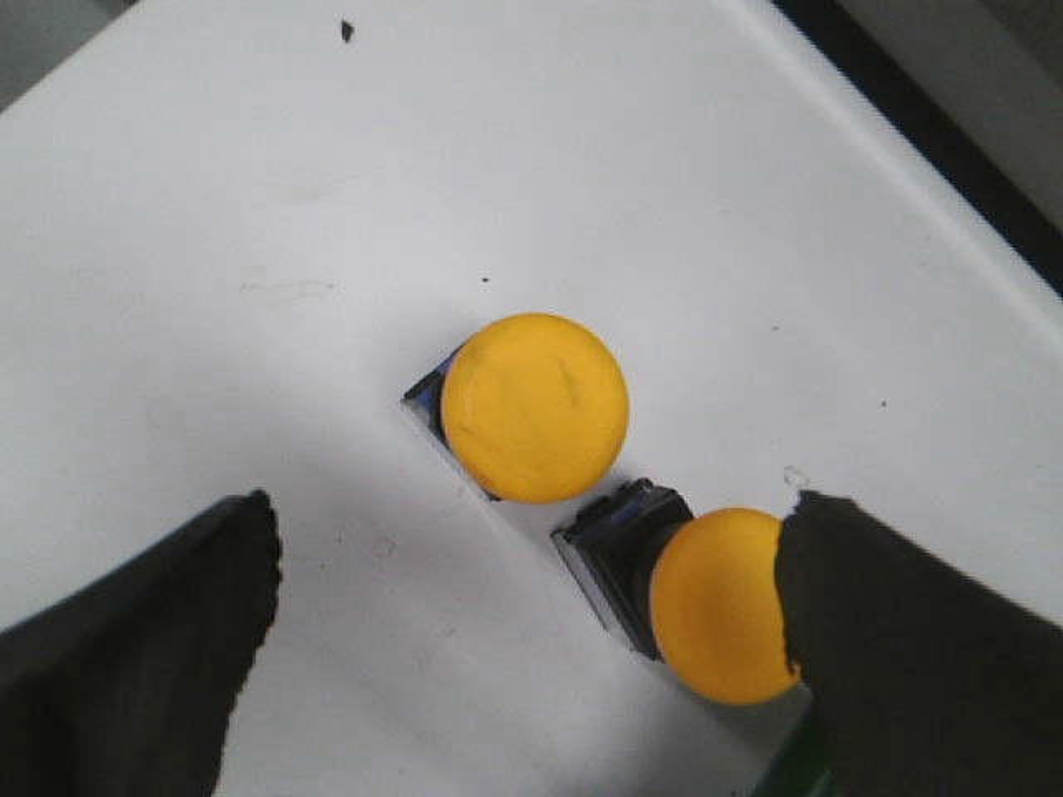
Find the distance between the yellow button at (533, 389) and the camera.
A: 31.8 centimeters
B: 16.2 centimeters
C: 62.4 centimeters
B
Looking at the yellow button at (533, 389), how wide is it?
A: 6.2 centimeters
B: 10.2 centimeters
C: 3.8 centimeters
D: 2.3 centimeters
C
